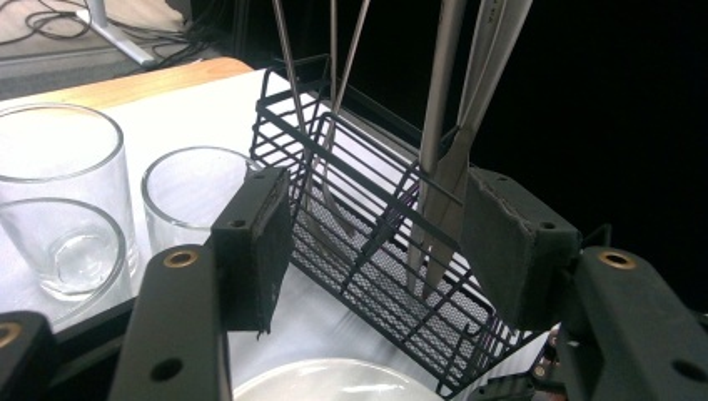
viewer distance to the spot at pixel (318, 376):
22.3 centimetres
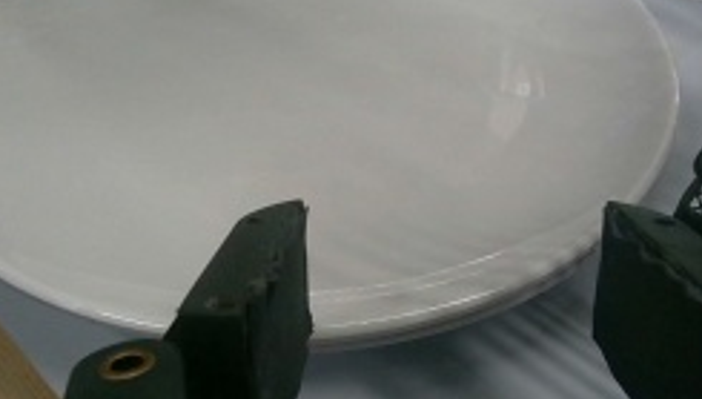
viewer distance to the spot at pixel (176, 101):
19.2 centimetres
